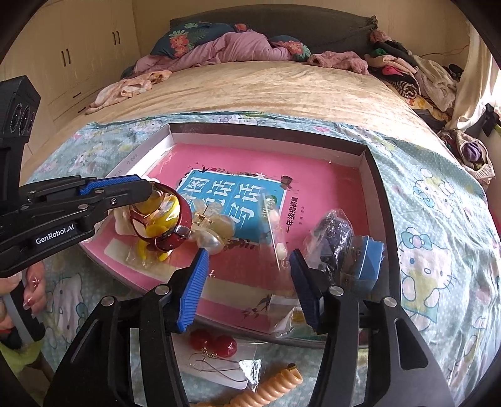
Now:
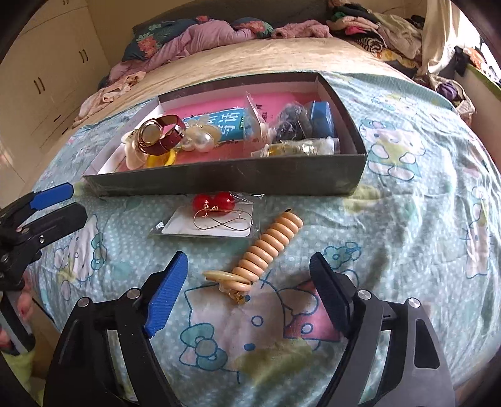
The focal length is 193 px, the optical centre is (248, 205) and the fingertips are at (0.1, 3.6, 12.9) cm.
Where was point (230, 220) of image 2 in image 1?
[227, 369]
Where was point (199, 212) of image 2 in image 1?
[195, 354]
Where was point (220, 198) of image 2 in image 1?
[221, 344]
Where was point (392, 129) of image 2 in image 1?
[429, 248]
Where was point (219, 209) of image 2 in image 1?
[218, 356]
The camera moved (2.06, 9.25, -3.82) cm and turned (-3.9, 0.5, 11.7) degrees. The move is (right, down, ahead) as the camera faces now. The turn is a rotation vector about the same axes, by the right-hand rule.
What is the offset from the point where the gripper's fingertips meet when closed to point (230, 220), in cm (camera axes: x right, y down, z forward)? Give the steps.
Same point in image 1: (227, 369)
Lens distortion: too large to triangulate
Estimated depth: about 14.4 cm
Right of the camera = (x - centre x) * depth / focal length = (230 - 248) * 14.4 / 193 = -1.3 cm
Down from the camera = (y - centre y) * depth / focal length = (220 - 205) * 14.4 / 193 = 1.1 cm
From the fingertips = (right, down, depth) - fingertips = (-1.3, 1.1, 14.4) - (0.1, 3.6, 12.9) = (-1.4, -2.5, 1.5) cm
Would the fingertips close on that exact spot? no
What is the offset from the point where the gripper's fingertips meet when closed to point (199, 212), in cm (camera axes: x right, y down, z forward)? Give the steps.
Same point in image 1: (195, 354)
Lens distortion: too large to triangulate
Estimated depth: about 14.8 cm
Right of the camera = (x - centre x) * depth / focal length = (199 - 248) * 14.8 / 193 = -3.8 cm
Down from the camera = (y - centre y) * depth / focal length = (212 - 205) * 14.8 / 193 = 0.5 cm
From the fingertips = (right, down, depth) - fingertips = (-3.8, 0.5, 14.8) - (0.1, 3.6, 12.9) = (-3.9, -3.1, 1.9) cm
Would the fingertips close on that exact spot? no
